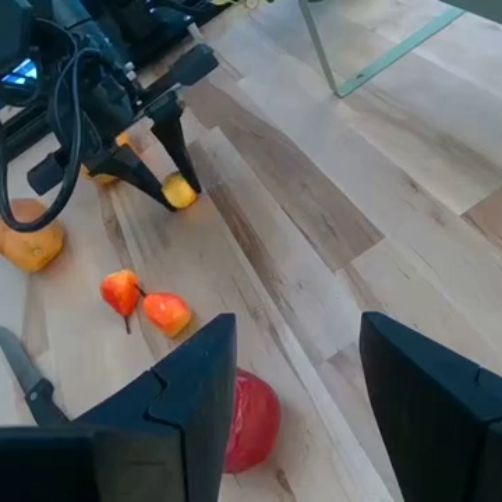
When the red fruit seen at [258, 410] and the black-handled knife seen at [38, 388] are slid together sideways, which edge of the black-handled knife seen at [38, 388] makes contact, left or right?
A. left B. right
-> B. right
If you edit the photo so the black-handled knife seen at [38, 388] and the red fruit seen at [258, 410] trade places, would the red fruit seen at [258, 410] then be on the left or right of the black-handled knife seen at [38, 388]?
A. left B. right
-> A. left
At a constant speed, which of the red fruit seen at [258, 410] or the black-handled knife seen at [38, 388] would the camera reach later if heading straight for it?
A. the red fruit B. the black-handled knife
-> B. the black-handled knife
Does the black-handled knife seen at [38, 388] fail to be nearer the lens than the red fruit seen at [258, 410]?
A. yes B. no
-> A. yes
